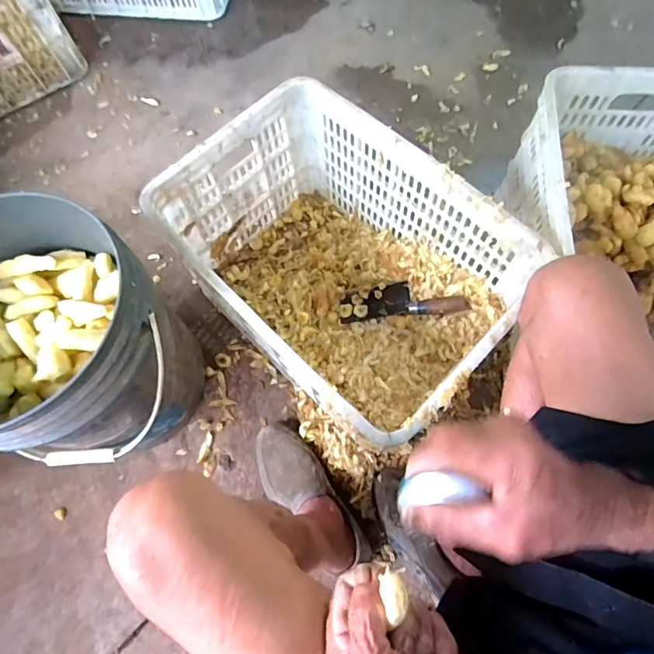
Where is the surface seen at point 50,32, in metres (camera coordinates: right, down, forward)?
(-0.671, -0.717, 1.063)

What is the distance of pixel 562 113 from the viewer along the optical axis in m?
0.78

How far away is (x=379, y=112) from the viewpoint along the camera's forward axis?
3.386 ft

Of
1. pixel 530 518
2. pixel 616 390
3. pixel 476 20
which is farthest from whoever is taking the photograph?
pixel 476 20

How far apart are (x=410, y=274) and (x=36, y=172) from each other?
933 millimetres

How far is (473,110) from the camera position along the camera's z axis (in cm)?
106.2

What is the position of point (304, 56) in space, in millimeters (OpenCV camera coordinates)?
(-59, -703, 1135)

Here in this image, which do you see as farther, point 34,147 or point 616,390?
point 34,147

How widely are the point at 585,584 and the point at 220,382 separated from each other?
2.106ft

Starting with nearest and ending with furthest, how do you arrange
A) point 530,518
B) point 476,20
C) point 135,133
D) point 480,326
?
point 530,518
point 480,326
point 135,133
point 476,20

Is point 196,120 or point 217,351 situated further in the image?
point 196,120

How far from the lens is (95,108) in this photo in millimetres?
1120

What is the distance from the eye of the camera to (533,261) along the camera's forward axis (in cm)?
60.2

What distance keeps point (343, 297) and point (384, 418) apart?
9.46 inches

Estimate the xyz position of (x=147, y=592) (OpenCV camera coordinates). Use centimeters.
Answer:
(-12.2, 17.9, 29.6)

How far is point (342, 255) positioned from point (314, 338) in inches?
7.15

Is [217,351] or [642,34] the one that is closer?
[217,351]

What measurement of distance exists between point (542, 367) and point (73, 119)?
1231 mm

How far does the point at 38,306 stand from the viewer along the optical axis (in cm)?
61.1

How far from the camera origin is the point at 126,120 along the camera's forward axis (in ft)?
3.60

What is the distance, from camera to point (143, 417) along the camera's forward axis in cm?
64.0

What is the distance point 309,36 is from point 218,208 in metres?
0.69

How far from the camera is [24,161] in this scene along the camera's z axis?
106.9cm
